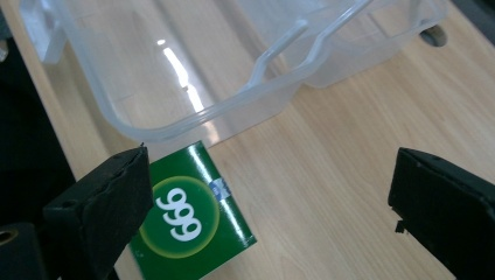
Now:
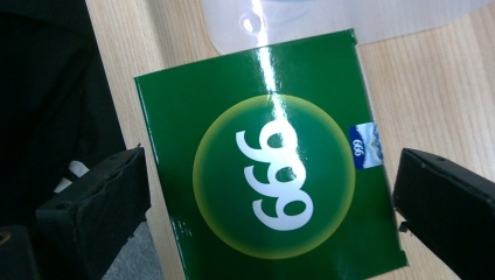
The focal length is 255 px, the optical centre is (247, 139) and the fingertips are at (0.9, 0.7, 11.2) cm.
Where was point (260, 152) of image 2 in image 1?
[169, 205]
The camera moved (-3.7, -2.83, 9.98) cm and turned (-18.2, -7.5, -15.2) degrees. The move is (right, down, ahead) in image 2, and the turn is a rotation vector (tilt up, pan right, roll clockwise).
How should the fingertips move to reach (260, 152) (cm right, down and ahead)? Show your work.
Same point in image 1: (169, 205)
Lens distortion: small
Without the rotation = (169, 205) rotated by (18.2, 7.5, 15.2) degrees = (202, 105)
Disparity in x = 202 − 260 = -58 px
Pixels from centre = 202 − 247 = -45 px
Depth = (focal length × move right − pixels from centre × move ahead) / disparity = (255 × (-3.7) − (-45) × 9.98) / (-58) = (-943.5 − (-449.1)) / (-58) = -494.4 / (-58) = 8.5 cm
Right of the camera = (x − centre x) × depth / focal length = (260 − 247) × 8.5 / 255 = 0.4 cm
Down from the camera = (y − centre y) × depth / focal length = (152 − 139) × 8.5 / 255 = 0.4 cm
From the fingertips = (right, down, depth) − fingertips = (0.4, 0.4, 8.5) − (0.9, 0.7, 11.2) = (-0.5, -0.3, -2.7) cm
Between the fingers? maybe
